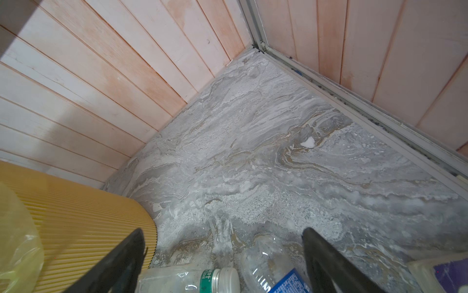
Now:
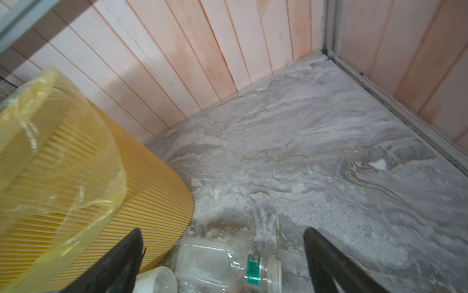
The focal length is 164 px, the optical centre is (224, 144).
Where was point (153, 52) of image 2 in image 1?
[83, 89]
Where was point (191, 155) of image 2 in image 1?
[151, 180]
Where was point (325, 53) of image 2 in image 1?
[256, 46]
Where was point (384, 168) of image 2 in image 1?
[313, 145]
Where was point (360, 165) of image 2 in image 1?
[294, 147]
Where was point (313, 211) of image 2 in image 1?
[260, 206]
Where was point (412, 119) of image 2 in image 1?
[336, 89]
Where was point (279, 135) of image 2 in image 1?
[224, 138]
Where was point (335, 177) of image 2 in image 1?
[274, 166]
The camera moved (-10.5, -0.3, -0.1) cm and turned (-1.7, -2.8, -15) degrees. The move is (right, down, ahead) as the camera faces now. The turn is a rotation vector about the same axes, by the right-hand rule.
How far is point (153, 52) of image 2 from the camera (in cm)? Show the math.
In image 1: (83, 89)
Lens distortion: small, but non-square pixels can throw off triangulation
Depth: about 42.2 cm
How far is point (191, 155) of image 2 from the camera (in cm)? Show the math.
In image 1: (151, 180)
Lens distortion: small
Corrected for the turn = (151, 180) rotated by (1.7, 2.8, 15) degrees = (155, 156)
Parallax in x = 155 - 191 = -36 px
Pixels from centre = 155 - 224 = -69 px
Depth = (focal length * move right - pixels from centre * move ahead) / parallax = (164 * (-10.5) - (-69) * (-0.1)) / (-36) = (-1722 - 6.9) / (-36) = -1728.9 / (-36) = 48.0 cm
